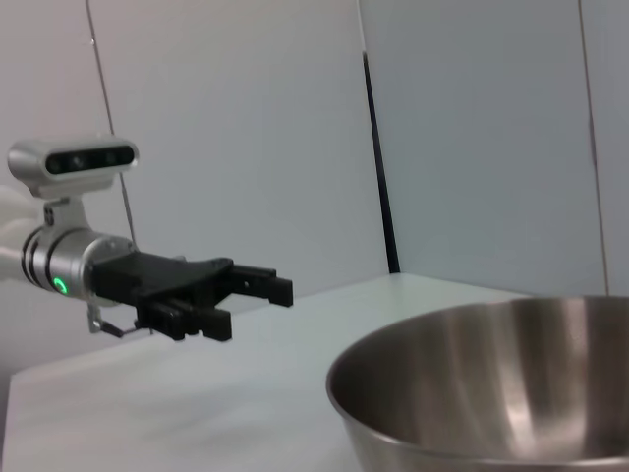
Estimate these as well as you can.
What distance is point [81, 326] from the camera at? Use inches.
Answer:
~31.5 in
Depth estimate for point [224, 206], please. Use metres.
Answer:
~0.876 m
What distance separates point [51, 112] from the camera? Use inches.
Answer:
~30.4 in
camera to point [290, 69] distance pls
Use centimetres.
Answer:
~90.6 cm
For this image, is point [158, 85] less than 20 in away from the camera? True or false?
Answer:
false
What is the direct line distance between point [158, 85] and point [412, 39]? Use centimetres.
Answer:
~36.0 cm
